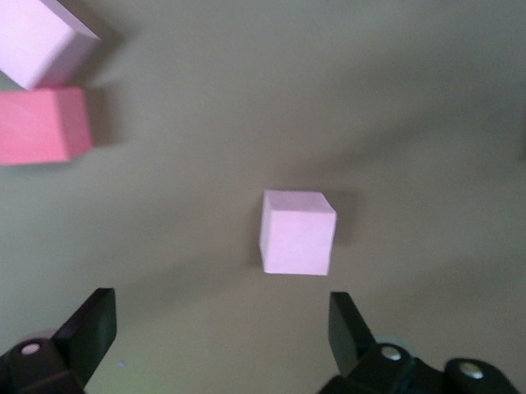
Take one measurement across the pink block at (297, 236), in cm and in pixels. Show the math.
True size ≈ 8.0 cm
Edges: (296, 273), (299, 192)
Size in the image = √((299 − 296)² + (273 − 192)²) = 81 px
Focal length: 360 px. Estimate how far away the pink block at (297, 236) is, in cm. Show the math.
Distance from the camera = focal length × true size ÷ size in the image = 360 × 8.0 ÷ 81 = 35.6 cm
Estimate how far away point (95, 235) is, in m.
0.39
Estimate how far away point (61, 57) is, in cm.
29.0
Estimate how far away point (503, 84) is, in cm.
35.9
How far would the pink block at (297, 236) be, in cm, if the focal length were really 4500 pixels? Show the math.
Distance from the camera = focal length × true size ÷ size in the image = 4500 × 8.0 ÷ 81 = 444.4 cm
